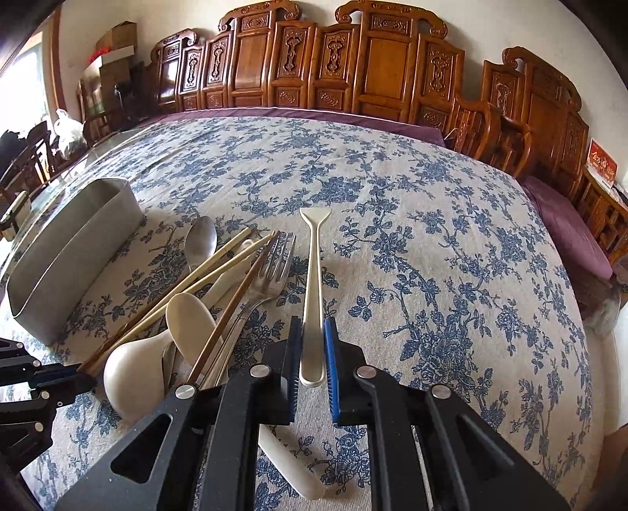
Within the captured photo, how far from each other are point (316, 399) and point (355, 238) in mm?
143

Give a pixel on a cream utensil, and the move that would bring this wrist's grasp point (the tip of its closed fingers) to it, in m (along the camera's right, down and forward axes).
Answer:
[313,275], offset (0.000, -0.030, 0.024)

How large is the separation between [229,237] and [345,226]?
0.365 ft

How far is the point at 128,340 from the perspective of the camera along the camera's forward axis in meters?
0.140

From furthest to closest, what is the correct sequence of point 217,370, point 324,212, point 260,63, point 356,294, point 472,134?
point 260,63 → point 472,134 → point 324,212 → point 356,294 → point 217,370

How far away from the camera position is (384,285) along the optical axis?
184mm

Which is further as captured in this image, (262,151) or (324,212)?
(262,151)

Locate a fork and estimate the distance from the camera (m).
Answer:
(271,271), 0.183 m

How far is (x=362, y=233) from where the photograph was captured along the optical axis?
223 millimetres

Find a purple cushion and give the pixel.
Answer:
[569, 232]

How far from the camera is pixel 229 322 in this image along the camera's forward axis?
6.01 inches

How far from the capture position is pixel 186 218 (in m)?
0.236

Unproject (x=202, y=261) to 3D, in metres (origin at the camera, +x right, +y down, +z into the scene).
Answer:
(-0.090, -0.003, 0.185)

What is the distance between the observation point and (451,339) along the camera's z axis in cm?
15.2

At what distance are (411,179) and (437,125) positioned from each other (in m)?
0.841

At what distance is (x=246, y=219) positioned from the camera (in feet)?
0.768

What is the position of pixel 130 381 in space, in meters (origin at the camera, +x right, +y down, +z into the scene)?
(-0.109, 0.070, 0.102)

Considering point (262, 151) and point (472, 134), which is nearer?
point (262, 151)

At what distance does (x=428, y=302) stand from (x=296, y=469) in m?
0.150

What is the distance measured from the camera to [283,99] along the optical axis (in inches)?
39.56
